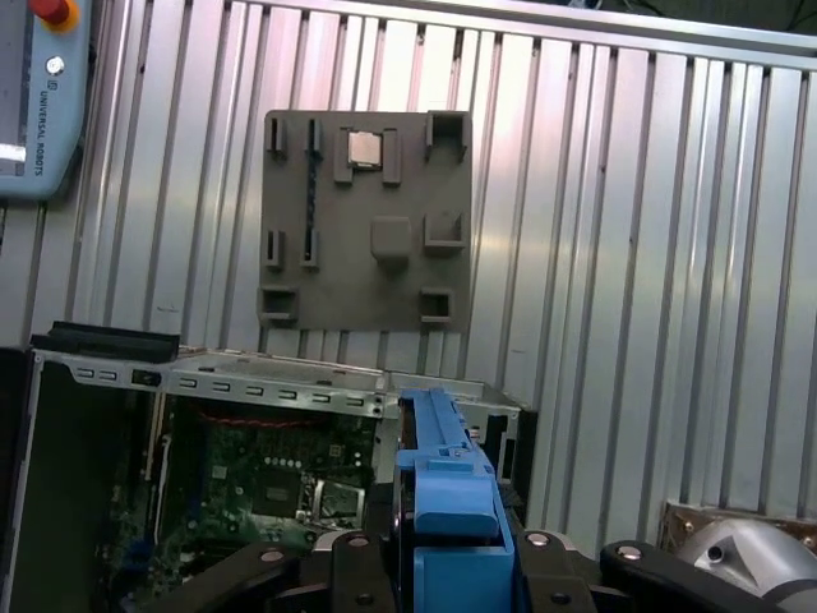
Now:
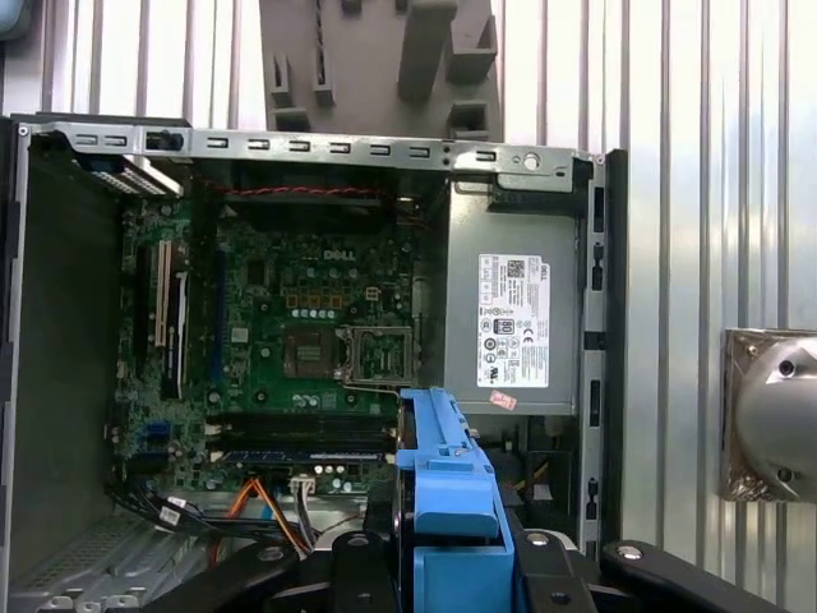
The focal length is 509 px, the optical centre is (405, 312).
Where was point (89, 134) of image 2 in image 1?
[88, 369]
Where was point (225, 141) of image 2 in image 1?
[194, 382]
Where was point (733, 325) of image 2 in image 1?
[674, 499]
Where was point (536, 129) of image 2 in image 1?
[504, 302]
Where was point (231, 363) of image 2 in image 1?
[210, 496]
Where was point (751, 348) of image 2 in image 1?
[687, 524]
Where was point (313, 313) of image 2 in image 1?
[282, 462]
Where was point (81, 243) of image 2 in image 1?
[86, 405]
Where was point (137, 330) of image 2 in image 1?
[132, 461]
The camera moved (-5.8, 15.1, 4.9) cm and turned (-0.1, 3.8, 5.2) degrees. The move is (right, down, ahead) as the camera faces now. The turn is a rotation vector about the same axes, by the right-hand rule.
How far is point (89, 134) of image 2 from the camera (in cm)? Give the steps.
Same point in image 1: (88, 369)
Lens distortion: small
With the camera's turn undone = (88, 369) rotated by (0.1, -3.8, -5.2) degrees = (46, 402)
Shift in y = 402 - 134 = 268 px
Pixels from centre = 402 - 312 = 90 px
Depth = (focal length * move down - pixels from centre * move ahead) / shift = (509 * 15.1 - 90 * 4.9) / 268 = (7685.9 - 441) / 268 = 7244.9 / 268 = 27.0 cm
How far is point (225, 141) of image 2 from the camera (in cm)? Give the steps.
Same point in image 1: (194, 382)
Lens distortion: small
With the camera's turn undone = (194, 382) rotated by (0.1, -3.8, -5.2) degrees = (161, 404)
Shift in y = 404 - 141 = 263 px
Pixels from centre = 404 - 312 = 92 px
Depth = (focal length * move down - pixels from centre * move ahead) / shift = (509 * 15.1 - 92 * 4.9) / 263 = (7685.9 - 450.8) / 263 = 7235.1 / 263 = 27.5 cm
